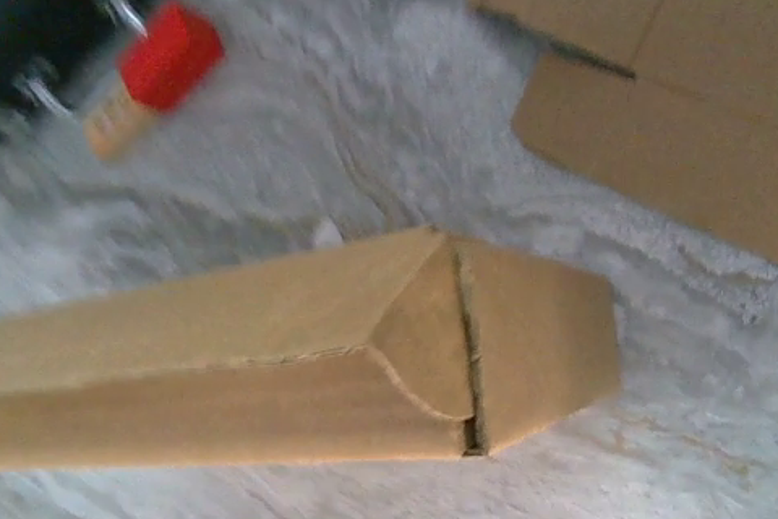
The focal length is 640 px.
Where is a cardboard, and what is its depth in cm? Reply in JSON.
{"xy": [422, 343], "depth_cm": 13.5}
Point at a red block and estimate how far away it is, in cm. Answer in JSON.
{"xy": [180, 49], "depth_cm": 37.2}
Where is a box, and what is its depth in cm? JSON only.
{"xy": [746, 91], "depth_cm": 25.2}
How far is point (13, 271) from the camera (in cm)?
50.8
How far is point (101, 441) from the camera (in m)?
0.201
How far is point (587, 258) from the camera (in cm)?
29.3
